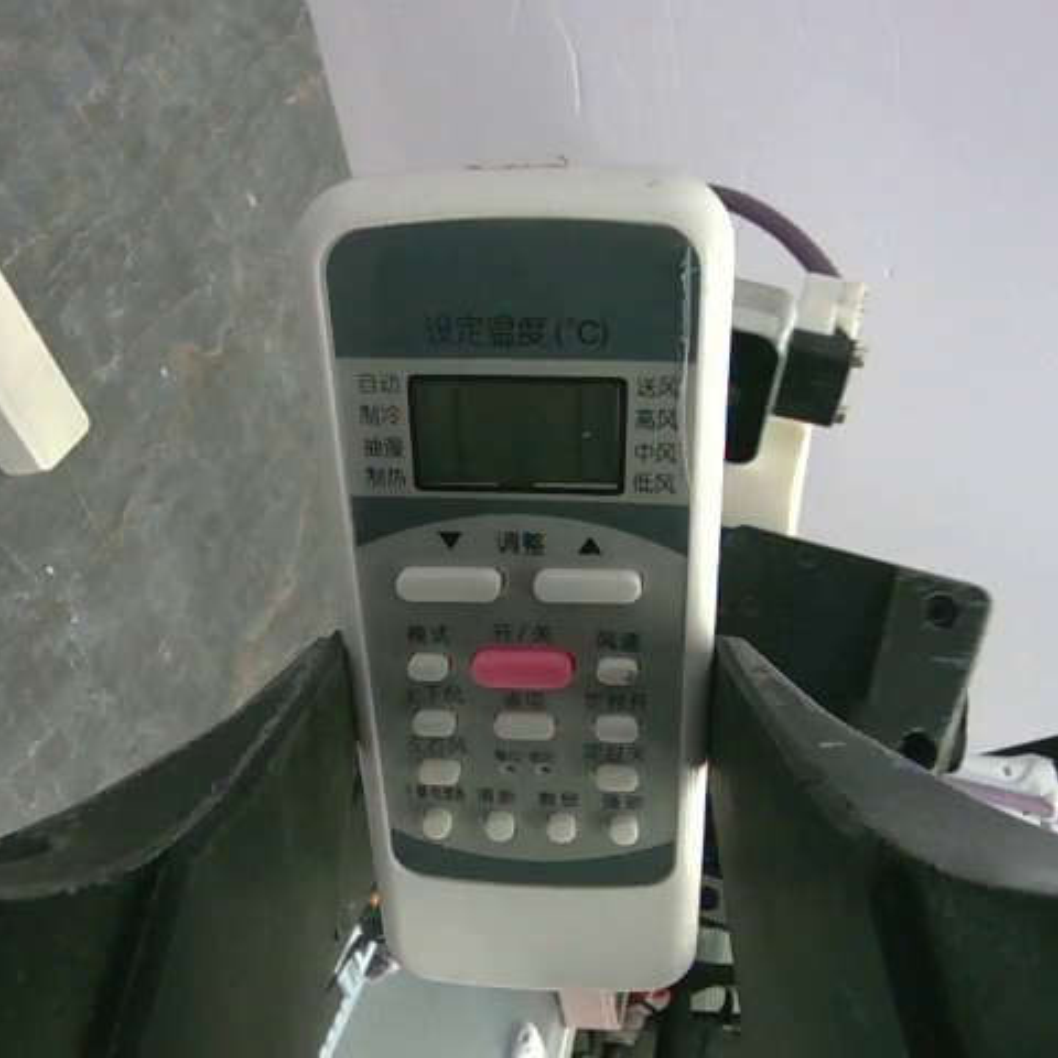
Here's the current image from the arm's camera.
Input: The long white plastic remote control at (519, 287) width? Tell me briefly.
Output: That'd be about 4.7 cm.
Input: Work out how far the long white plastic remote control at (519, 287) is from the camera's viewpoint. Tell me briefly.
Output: 11.0 cm.
